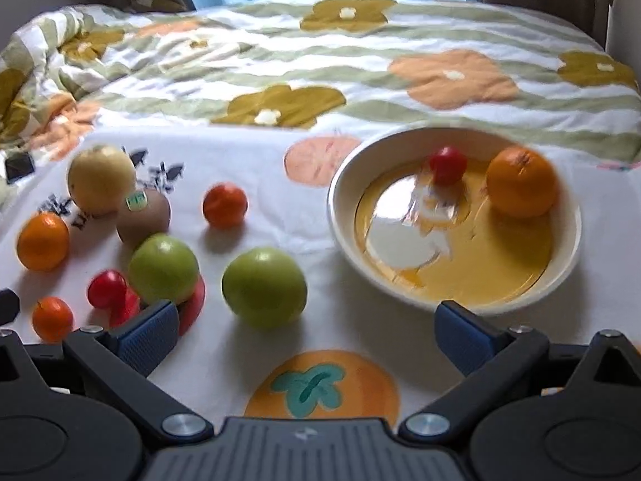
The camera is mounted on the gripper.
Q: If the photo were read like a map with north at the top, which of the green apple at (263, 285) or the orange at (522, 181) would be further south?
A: The green apple.
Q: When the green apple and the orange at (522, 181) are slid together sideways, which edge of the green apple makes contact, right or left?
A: Right.
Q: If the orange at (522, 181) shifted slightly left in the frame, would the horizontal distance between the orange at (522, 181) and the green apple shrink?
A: Yes.
